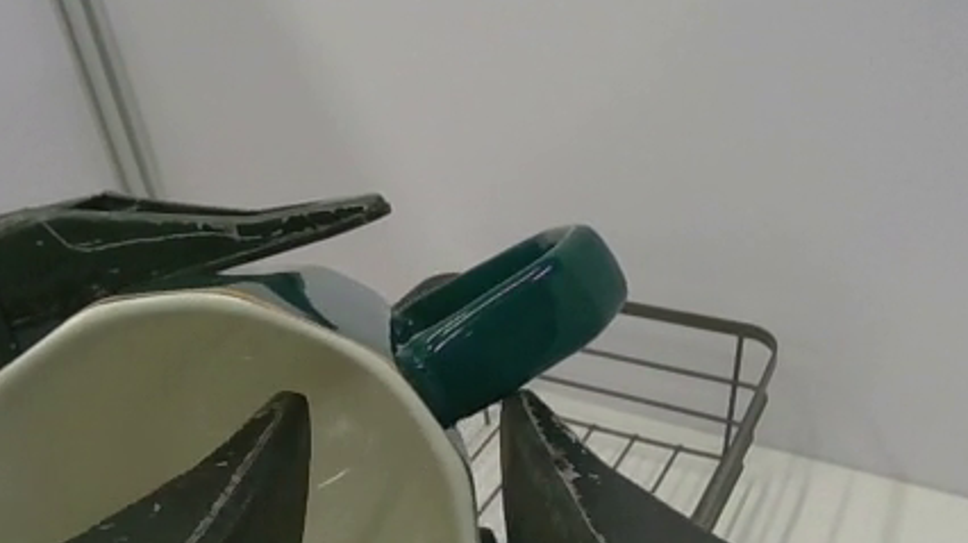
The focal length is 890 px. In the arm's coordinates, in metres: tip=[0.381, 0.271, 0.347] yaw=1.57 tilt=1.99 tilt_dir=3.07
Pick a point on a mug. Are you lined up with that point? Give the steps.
Mug: at (146, 380)
Spot straight below the gripper: (404, 412)
Gap right in the picture ~ -0.038 m
Gap up in the picture ~ -0.008 m (measured parallel to the ground, though from here the point appears above the landing spot)
Picture right, in the arm's axes = (cos(yaw), sin(yaw)) = (cos(1.57), sin(1.57)) = (0.001, 1.000)
Picture up, in the arm's axes = (-sin(yaw), cos(yaw)) = (-1.000, 0.001)
Move = gap right * picture right + gap up * picture up = -0.038 * (0.001, 1.000) + (-0.008) * (-1.000, 0.001) = (0.008, -0.038) m
Goal = tip + move = (0.381, 0.271) + (0.008, -0.038) = (0.389, 0.233) m
Distance to move = sqrt(0.008**2 + (-0.038)**2) = 0.039 m
Lined up (within 0.02 m)? 0.039 >= 0.02, so no
